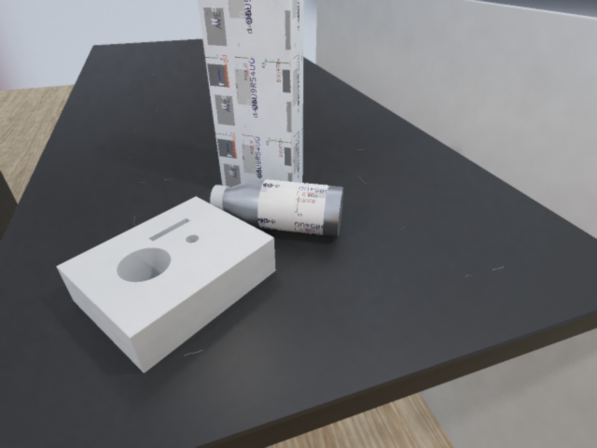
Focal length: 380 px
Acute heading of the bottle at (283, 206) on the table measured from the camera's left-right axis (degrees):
11
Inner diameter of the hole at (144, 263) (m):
0.042
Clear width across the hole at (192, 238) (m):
0.012
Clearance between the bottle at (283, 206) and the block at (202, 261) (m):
0.011
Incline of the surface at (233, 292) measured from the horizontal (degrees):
90
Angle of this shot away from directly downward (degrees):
54
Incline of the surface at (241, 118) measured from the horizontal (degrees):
90
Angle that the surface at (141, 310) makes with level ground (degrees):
0
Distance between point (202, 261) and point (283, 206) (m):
0.105
